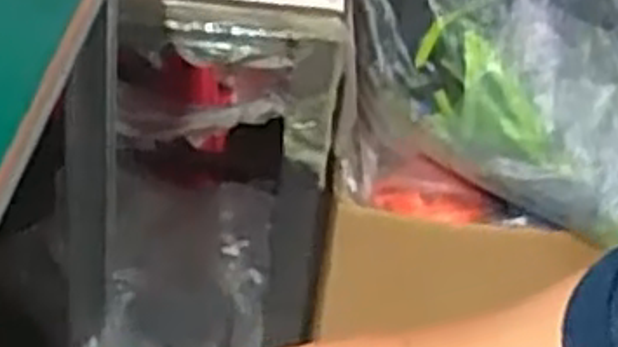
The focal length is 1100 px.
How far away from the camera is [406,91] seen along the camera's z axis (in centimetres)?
106.7

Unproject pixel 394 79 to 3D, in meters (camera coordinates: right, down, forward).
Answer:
(0.082, -0.091, 1.060)

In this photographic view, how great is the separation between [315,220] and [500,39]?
242mm

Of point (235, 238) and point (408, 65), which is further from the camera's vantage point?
point (235, 238)

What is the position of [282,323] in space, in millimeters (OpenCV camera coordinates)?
(-27, 153, 1132)

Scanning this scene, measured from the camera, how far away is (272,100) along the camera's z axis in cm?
98.9

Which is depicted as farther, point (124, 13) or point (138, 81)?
point (138, 81)

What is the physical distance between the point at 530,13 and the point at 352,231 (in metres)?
0.265

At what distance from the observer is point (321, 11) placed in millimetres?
926

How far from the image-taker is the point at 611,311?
1.067 feet

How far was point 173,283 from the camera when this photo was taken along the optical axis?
1191 millimetres

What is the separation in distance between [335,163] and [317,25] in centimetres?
16.8

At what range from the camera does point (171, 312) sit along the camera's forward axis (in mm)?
1145

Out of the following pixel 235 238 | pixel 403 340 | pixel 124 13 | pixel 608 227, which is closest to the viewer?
pixel 403 340

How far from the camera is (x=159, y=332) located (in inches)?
44.66

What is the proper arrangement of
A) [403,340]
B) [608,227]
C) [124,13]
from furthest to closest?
1. [608,227]
2. [124,13]
3. [403,340]

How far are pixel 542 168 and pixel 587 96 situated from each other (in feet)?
0.258

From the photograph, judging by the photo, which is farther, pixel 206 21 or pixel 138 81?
pixel 138 81

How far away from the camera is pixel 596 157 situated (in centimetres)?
101.9

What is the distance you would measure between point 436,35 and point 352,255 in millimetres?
229

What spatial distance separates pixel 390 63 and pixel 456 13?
80 millimetres

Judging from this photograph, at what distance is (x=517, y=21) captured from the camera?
3.292 ft

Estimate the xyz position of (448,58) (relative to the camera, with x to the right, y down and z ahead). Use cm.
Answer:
(13.2, -10.9, 104.0)
